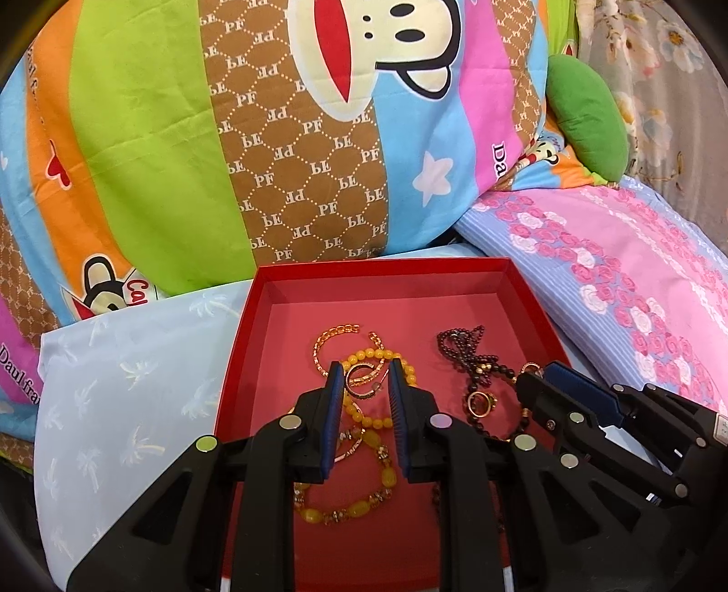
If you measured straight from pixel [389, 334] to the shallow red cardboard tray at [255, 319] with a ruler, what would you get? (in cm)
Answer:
11.7 cm.
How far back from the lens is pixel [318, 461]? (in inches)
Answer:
2.6 in.
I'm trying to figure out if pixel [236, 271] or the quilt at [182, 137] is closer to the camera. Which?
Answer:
The quilt at [182, 137].
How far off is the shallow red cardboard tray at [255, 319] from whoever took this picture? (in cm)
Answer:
22.2 cm.
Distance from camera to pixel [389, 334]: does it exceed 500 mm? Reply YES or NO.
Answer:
NO.
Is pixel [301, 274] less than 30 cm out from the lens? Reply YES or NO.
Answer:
YES.
